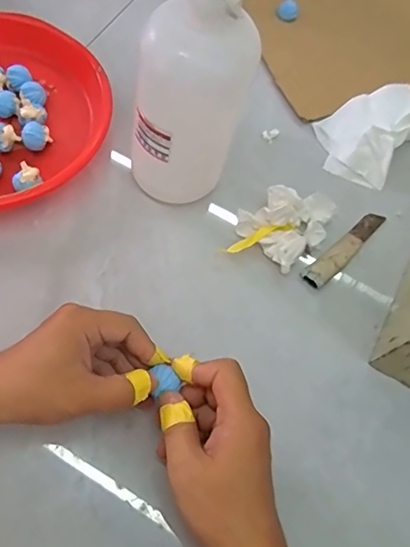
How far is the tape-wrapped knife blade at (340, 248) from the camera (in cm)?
47.9
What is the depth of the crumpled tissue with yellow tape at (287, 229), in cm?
47.6
